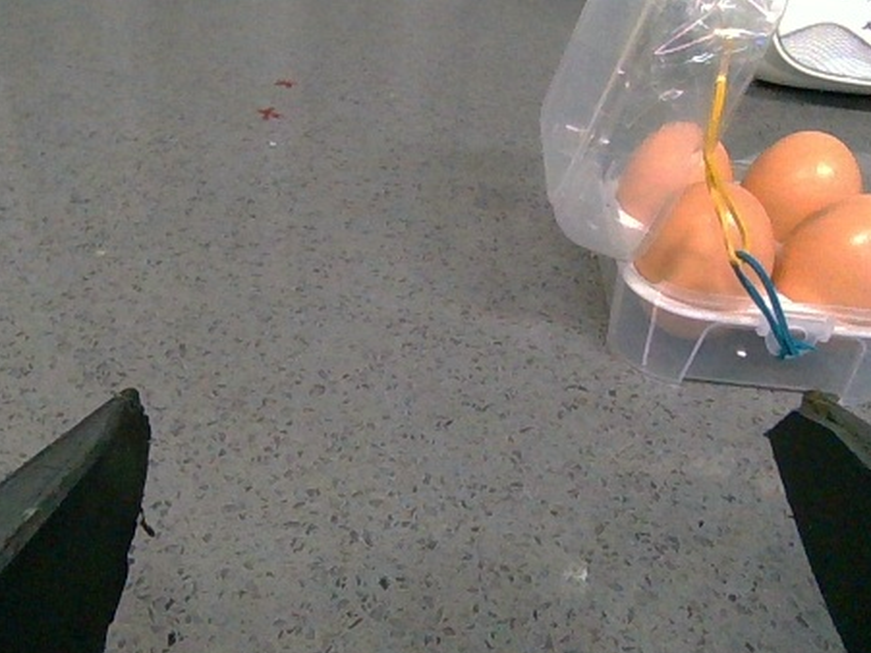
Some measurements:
**Question:** left/right distance from the fingertips to the egg seen at (864,254)
In inches, please.
**Answer:** right: 5.4

**Question:** In gripper-forward terms, how far away is the egg seen at (864,254) from the tips? In inches, please. Leave out the unit.
**Answer:** 5.0

